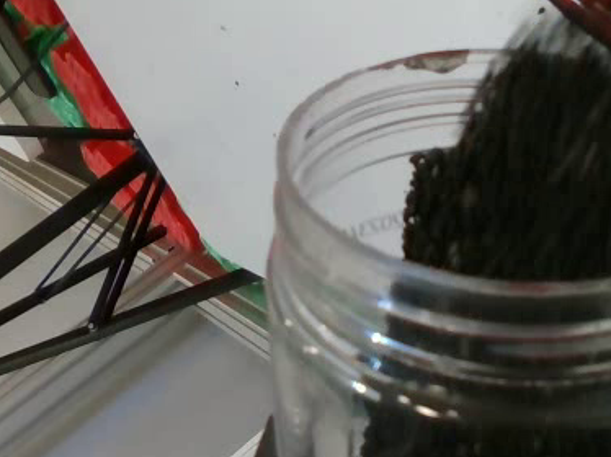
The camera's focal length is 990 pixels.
I'd like to know which is nearer the camera: the spot at pixel [229, 188] or the spot at pixel [77, 134]. Reply in plain English. Answer: In this photo, of the spot at pixel [229, 188] and the spot at pixel [77, 134], the one closer to the camera is the spot at pixel [229, 188].
I'd like to know which is nearer the camera: the spot at pixel [5, 118] or the spot at pixel [131, 28]. Reply in plain English. Answer: In this photo, of the spot at pixel [5, 118] and the spot at pixel [131, 28], the one closer to the camera is the spot at pixel [131, 28].
I'd like to know which is nearer the camera: the spot at pixel [213, 61] or the spot at pixel [342, 53]. Reply in plain English. Answer: In this photo, of the spot at pixel [213, 61] and the spot at pixel [342, 53], the one closer to the camera is the spot at pixel [342, 53].
